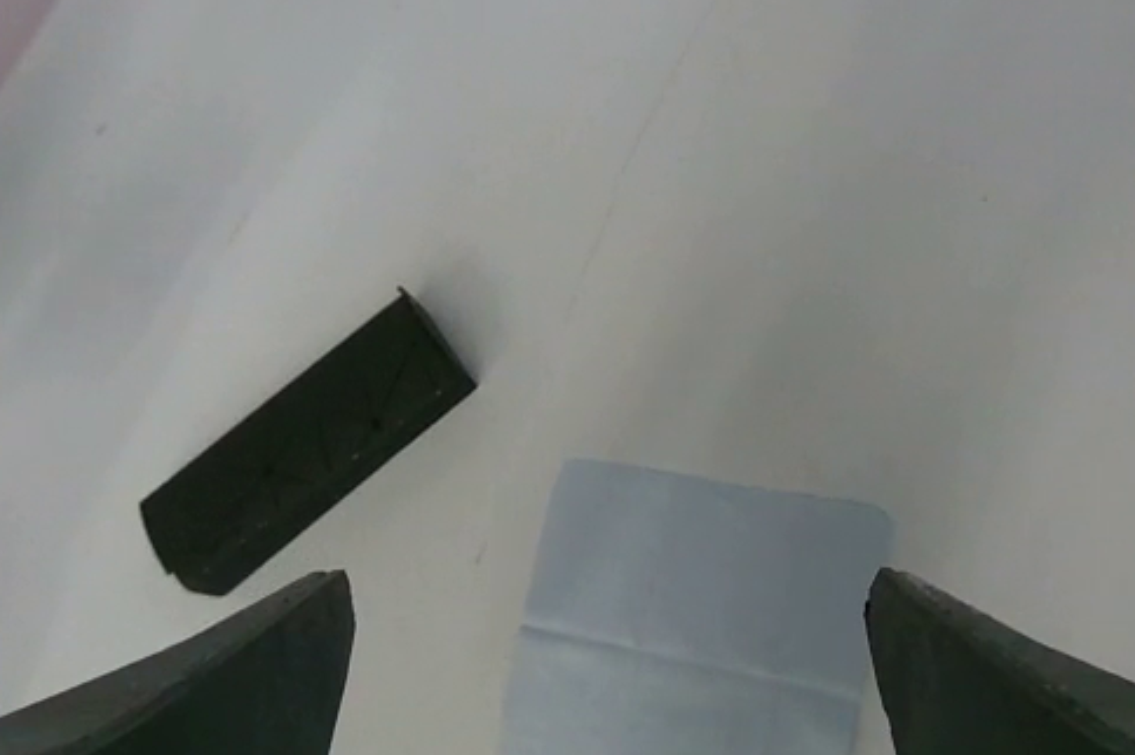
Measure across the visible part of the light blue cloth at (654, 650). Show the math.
Physical size ~ 13.9 cm
Edge pixels: (521, 626), (860, 689)
Apparent size = sqrt((860 - 521)**2 + (689 - 626)**2) = 345 px
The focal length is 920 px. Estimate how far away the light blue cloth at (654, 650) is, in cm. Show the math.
Distance from the camera = focal length * physical size / apparent size = 920 * 13.9 / 345 = 37.1 cm
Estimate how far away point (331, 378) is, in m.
0.412
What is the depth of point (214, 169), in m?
0.511
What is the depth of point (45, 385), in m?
0.513
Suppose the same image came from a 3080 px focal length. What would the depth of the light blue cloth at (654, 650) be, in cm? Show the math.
Distance from the camera = focal length * physical size / apparent size = 3080 * 13.9 / 345 = 124.1 cm
